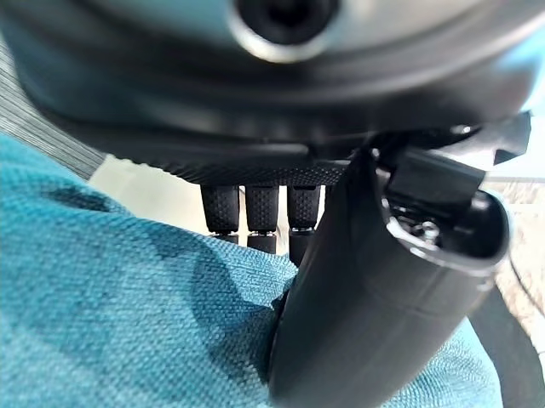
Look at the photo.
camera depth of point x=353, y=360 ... 2.7 inches
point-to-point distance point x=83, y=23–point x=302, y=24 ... 1.4 inches
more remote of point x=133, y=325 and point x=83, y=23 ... Point x=133, y=325
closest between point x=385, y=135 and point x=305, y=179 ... Point x=385, y=135
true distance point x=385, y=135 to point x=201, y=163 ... 1.9 inches
